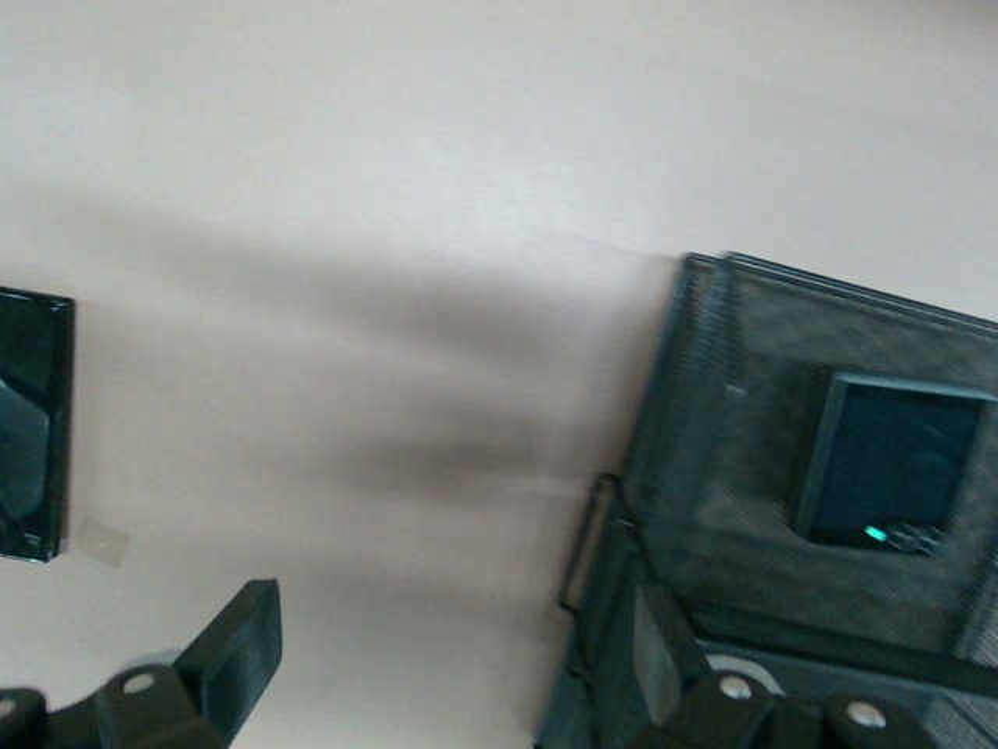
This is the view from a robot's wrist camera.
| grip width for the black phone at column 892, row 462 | 2.9in. |
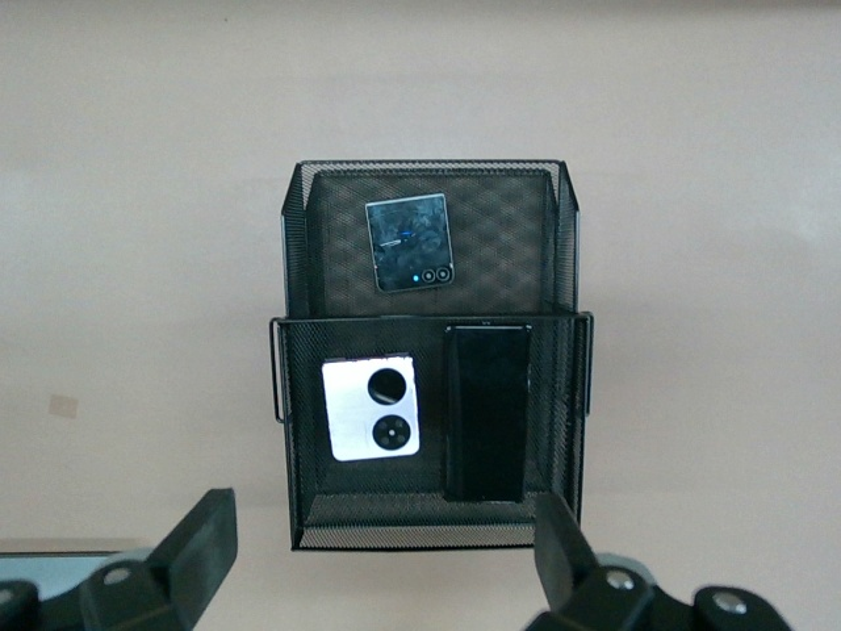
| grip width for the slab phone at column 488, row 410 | 2.6in. |
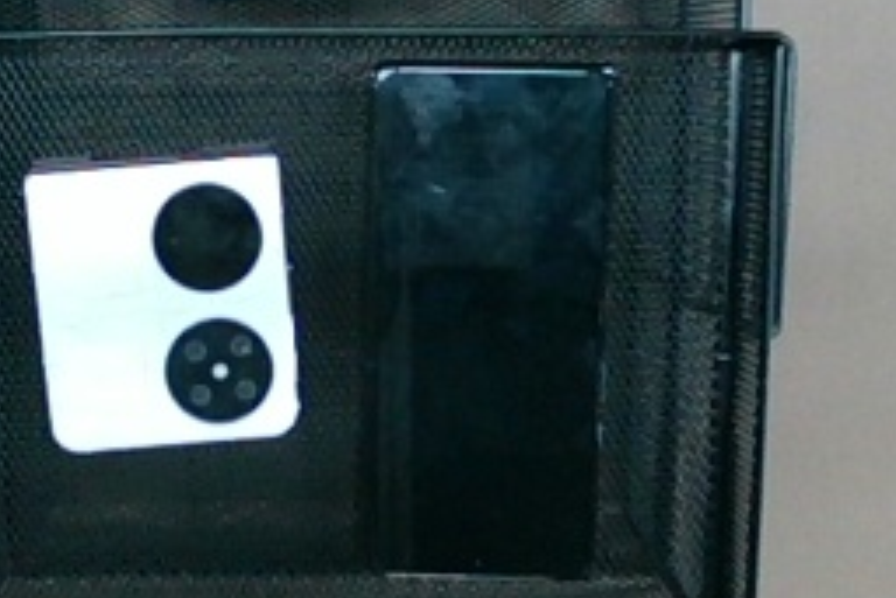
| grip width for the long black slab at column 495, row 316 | 2.6in. |
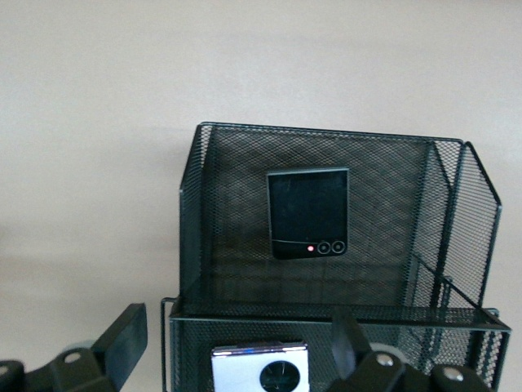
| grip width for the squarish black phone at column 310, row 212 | 2.7in. |
